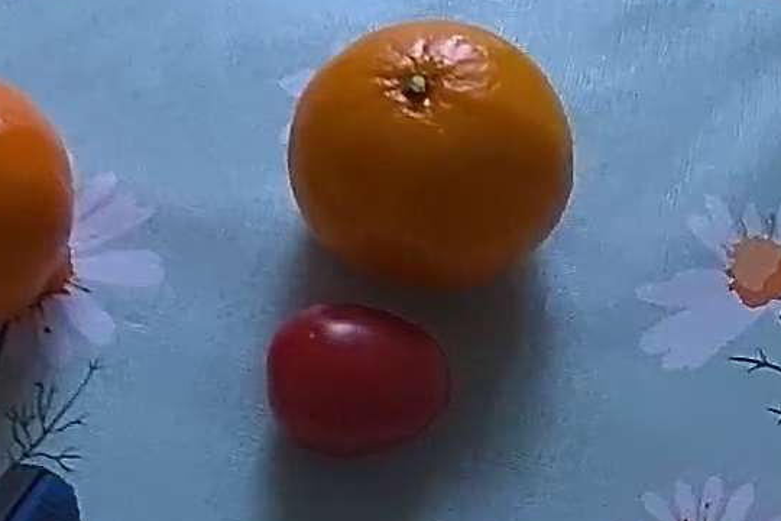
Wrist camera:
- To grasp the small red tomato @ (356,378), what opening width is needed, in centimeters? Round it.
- 4 centimeters
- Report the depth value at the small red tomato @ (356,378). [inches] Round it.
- 6 inches
